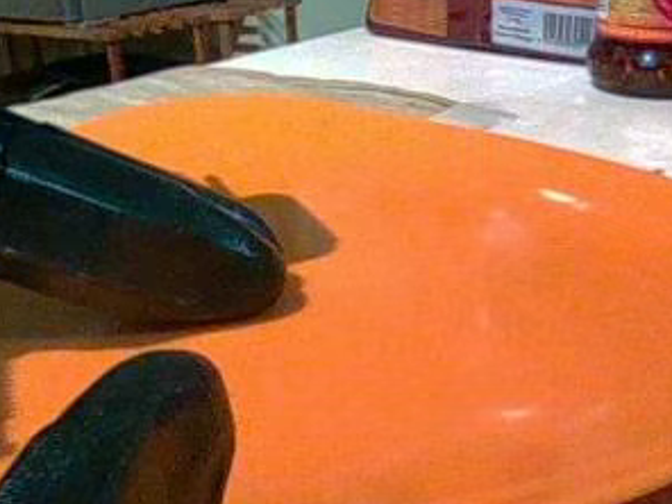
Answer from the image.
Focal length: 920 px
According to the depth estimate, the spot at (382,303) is 8in from the camera.
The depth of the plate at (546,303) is 7in.
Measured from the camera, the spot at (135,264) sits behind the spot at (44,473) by 4in.
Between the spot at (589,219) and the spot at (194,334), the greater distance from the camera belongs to the spot at (589,219).
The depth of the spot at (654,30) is 15in.
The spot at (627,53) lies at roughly 16in from the camera.
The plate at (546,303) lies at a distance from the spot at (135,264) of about 3in.
